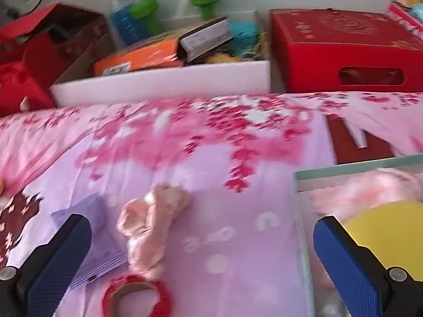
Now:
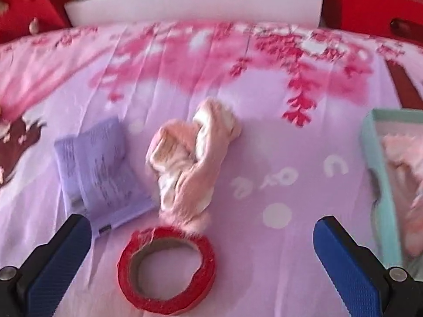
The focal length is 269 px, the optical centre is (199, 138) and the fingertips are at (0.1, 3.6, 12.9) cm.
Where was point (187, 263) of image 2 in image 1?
[149, 299]
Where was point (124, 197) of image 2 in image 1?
[104, 255]
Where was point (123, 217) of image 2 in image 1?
[105, 269]
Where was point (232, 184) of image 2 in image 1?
[184, 242]
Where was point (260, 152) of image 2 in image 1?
[206, 216]
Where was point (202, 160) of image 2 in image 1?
[151, 229]
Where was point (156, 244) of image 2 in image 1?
[127, 287]
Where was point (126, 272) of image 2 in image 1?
[108, 307]
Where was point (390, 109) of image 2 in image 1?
[317, 167]
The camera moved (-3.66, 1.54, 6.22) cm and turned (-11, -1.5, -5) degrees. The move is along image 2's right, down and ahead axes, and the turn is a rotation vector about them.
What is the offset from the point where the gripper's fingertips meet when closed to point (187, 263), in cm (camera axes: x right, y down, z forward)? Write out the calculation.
Same point in image 1: (149, 299)
Lens distortion: too large to triangulate
Estimated depth ≈ 14.7 cm
Right of the camera ≈ -0.7 cm
Down from the camera ≈ 7.4 cm
Offset = (right, down, depth) - fingertips = (-0.7, 7.4, 14.7) - (0.1, 3.6, 12.9) = (-0.8, 3.8, 1.8) cm
Would the fingertips close on that exact spot? no
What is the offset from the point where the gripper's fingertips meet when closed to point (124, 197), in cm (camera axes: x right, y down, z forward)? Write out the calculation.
Same point in image 1: (104, 255)
Lens distortion: too large to triangulate
Estimated depth ≈ 16.5 cm
Right of the camera ≈ -4.8 cm
Down from the camera ≈ 3.8 cm
Offset = (right, down, depth) - fingertips = (-4.8, 3.8, 16.5) - (0.1, 3.6, 12.9) = (-4.9, 0.2, 3.6) cm
Would the fingertips close on that exact spot? no
